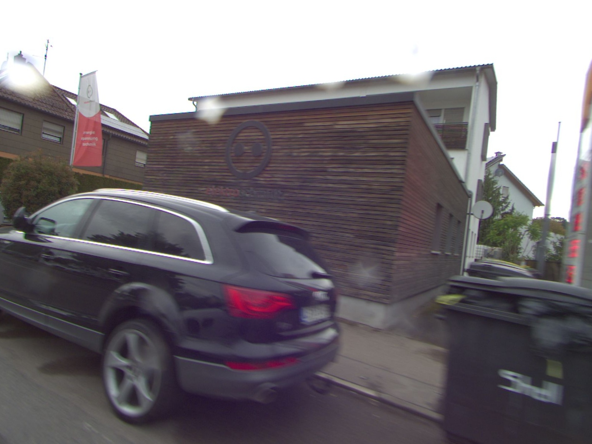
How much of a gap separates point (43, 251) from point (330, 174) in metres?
4.75

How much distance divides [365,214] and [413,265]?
5.61 ft

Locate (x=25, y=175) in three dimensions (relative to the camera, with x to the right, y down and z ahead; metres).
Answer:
(-10.97, -1.80, 14.48)

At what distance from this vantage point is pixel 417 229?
7.47 m

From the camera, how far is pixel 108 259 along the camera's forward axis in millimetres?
2933

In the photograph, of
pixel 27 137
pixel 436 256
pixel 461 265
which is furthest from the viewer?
pixel 27 137

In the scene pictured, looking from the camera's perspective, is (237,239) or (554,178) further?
(554,178)

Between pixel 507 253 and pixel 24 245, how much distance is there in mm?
30005

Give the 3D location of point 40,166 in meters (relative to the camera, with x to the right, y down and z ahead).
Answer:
(-10.58, -2.20, 14.79)

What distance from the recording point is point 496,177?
4061 centimetres

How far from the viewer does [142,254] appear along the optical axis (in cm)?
296

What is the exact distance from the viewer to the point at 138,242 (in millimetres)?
3148

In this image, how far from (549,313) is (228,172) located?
22.0 ft

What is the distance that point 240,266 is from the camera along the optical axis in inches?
104

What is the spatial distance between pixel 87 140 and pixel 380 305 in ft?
50.8

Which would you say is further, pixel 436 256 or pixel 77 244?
pixel 436 256

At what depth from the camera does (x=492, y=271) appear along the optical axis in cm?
612

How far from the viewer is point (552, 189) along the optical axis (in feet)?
27.6

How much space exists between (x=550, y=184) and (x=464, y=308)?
26.0 ft

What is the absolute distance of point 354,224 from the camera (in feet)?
21.5

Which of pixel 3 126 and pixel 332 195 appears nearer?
pixel 332 195

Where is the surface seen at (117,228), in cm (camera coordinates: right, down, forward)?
(-165, 6, 330)

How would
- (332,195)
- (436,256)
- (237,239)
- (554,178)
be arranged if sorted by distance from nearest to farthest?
(237,239) → (332,195) → (554,178) → (436,256)
